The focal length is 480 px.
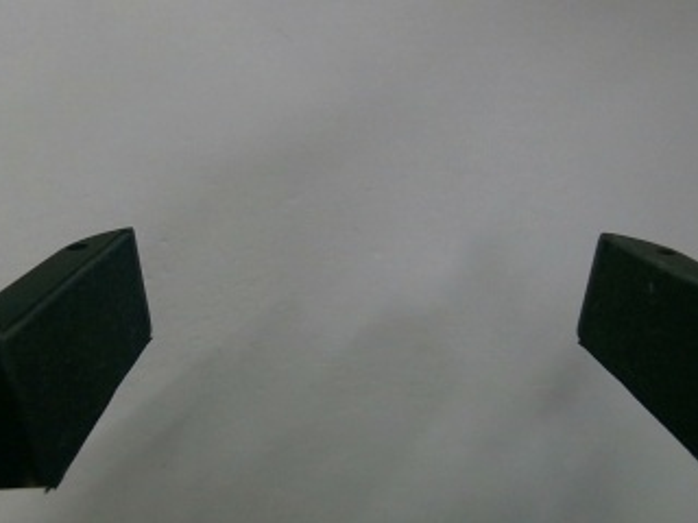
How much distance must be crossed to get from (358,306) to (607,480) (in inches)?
3.00

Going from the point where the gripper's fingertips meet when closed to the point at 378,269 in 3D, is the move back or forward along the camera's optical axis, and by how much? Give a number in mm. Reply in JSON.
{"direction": "forward", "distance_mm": 29}

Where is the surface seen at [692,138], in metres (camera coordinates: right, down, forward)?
(0.118, -0.042, 0.166)

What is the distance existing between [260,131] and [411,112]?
5.3 centimetres

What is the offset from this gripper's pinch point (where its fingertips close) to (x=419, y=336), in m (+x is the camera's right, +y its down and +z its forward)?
(0.014, 0.019, 0.021)

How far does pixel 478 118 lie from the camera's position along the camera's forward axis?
0.166 meters

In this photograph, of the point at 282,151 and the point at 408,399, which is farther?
the point at 282,151

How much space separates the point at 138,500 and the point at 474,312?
0.100m

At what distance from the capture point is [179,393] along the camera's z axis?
0.407ft

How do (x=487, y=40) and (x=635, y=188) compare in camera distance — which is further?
(x=487, y=40)

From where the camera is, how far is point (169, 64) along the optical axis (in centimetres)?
17.4

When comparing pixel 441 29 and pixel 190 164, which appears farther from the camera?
pixel 441 29

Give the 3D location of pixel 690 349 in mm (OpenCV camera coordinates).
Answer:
(51, 13, 72)

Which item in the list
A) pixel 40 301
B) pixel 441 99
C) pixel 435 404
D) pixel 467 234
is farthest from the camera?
pixel 441 99

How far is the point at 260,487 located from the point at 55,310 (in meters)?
0.072

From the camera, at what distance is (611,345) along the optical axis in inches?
3.49

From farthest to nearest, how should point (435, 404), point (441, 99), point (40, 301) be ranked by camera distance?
point (441, 99) > point (435, 404) > point (40, 301)

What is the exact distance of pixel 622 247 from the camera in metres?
0.085

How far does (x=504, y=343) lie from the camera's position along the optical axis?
0.436 ft

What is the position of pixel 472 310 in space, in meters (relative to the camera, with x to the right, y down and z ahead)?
(0.035, 0.014, 0.137)

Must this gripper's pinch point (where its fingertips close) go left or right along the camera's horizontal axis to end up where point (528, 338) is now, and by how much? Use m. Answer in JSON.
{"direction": "right", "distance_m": 0.044}

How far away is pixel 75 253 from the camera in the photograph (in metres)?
0.080

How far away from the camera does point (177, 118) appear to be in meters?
0.163

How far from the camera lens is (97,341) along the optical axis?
0.077 m

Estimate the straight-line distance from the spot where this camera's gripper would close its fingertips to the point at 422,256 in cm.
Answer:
3.5

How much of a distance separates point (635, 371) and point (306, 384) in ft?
0.250

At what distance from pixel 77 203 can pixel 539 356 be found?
5.78 inches
